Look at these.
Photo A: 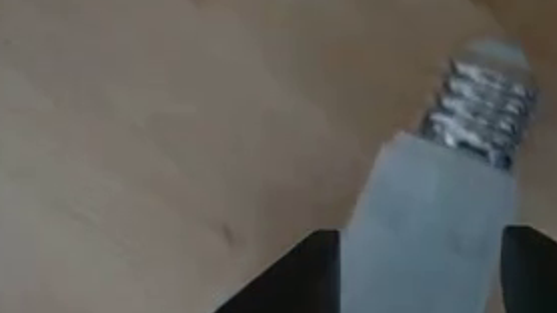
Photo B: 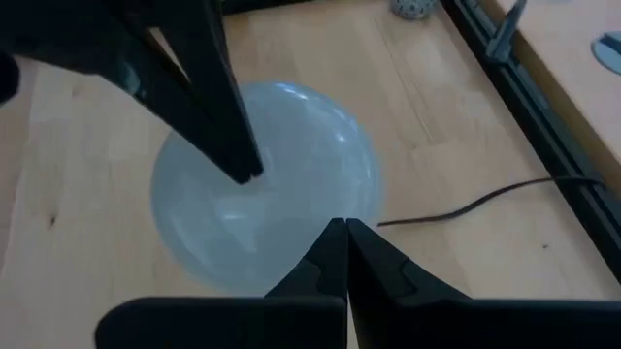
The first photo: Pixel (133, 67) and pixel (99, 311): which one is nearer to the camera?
pixel (133, 67)
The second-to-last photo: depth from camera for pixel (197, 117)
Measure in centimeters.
19.5 centimeters
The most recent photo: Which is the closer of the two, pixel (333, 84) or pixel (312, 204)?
pixel (312, 204)
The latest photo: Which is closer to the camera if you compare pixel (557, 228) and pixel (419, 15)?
pixel (557, 228)
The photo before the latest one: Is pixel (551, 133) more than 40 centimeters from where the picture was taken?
no
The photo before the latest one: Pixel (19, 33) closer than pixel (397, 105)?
no
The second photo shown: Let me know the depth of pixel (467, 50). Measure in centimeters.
39.1 centimeters
